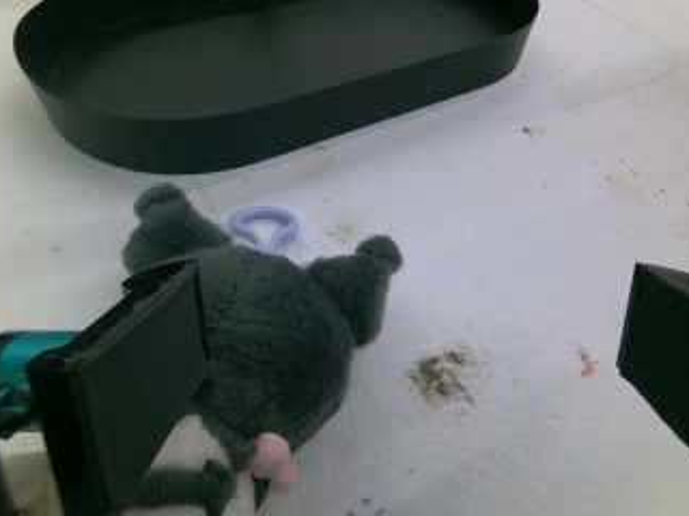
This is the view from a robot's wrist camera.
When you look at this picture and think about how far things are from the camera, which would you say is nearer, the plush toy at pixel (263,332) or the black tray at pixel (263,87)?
plush toy
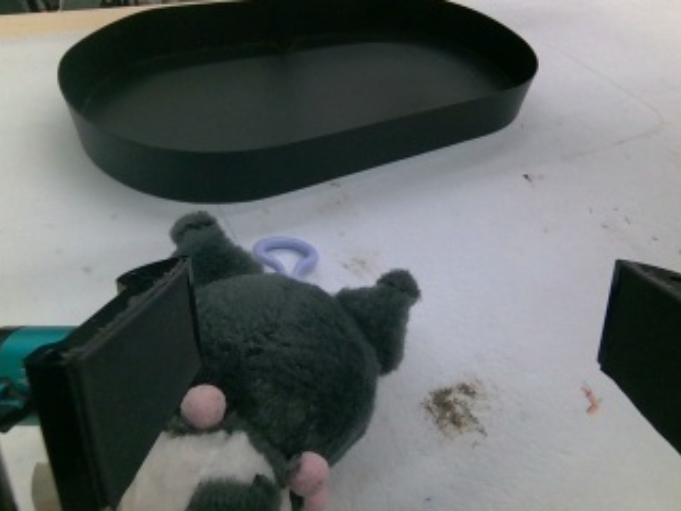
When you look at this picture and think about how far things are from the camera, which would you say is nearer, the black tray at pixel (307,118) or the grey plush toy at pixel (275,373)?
grey plush toy
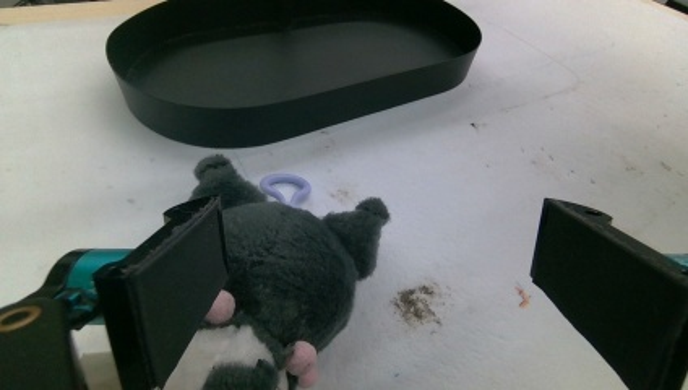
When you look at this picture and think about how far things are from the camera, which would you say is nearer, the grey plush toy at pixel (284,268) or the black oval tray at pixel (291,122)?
grey plush toy
